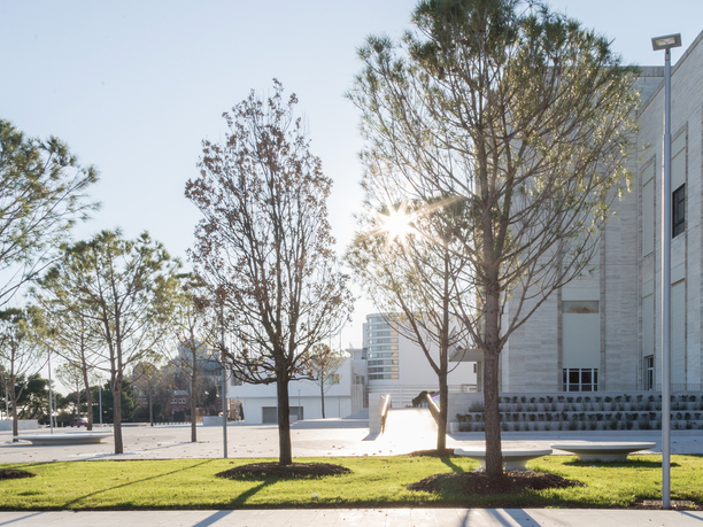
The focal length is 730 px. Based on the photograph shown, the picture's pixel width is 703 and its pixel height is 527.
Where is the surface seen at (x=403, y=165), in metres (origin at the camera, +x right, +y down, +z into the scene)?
(1.06, -1.95, 14.65)

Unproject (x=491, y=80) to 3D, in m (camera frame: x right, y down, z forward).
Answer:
(2.60, -3.40, 13.52)

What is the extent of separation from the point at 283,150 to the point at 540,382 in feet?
105

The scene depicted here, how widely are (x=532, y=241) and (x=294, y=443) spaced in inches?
707

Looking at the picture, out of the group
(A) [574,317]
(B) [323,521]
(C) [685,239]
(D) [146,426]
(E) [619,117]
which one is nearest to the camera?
(B) [323,521]

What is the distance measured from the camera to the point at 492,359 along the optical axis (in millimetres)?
13553

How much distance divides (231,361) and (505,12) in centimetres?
985

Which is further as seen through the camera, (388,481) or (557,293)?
(557,293)

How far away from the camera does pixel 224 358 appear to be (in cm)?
1735

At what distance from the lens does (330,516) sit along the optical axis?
11444 millimetres

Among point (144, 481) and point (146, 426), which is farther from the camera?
point (146, 426)

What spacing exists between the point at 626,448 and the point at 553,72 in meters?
9.72

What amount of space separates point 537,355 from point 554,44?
3414cm

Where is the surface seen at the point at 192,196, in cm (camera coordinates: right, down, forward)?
(-359, -152, 1716)

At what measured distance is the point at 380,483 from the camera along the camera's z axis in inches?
569

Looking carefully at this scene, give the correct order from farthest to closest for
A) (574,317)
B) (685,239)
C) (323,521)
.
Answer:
(574,317) → (685,239) → (323,521)

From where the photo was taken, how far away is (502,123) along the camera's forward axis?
13.6 meters

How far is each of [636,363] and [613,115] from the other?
114 feet

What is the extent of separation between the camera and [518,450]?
673 inches

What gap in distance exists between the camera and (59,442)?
31.8 m

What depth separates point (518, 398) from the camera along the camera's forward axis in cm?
3502

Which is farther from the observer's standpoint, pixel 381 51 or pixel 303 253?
pixel 303 253

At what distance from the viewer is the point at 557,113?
13509 millimetres
